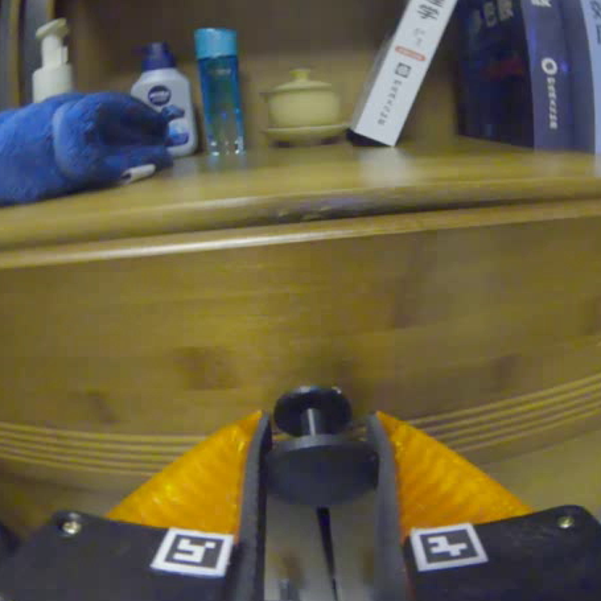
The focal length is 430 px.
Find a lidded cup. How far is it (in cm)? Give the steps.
Location: (304, 107)
Opposite edges: (266, 110), (340, 104)
Size in the image = √((340 − 266)² + (110 − 104)²) = 74 px
Real size ≈ 6.6 cm
Distance = focal length × real size ÷ size in the image = 430 × 6.6 ÷ 74 = 38.4 cm
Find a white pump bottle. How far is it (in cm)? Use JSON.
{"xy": [52, 62], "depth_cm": 31.9}
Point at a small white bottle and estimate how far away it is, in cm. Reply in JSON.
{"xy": [161, 95], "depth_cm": 37.2}
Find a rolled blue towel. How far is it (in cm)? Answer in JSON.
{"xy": [27, 151], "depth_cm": 17.6}
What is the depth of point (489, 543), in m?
0.060
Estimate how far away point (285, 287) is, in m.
0.136
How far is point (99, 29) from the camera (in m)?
0.394
